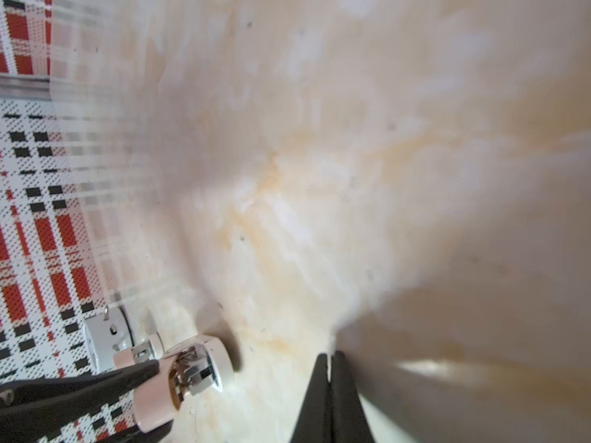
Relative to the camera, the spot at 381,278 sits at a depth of 7.6 cm.
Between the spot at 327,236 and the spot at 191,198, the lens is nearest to the spot at 327,236.
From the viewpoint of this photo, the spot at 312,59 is 8.0 cm away.
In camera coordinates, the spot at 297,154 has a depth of 9.3 cm.
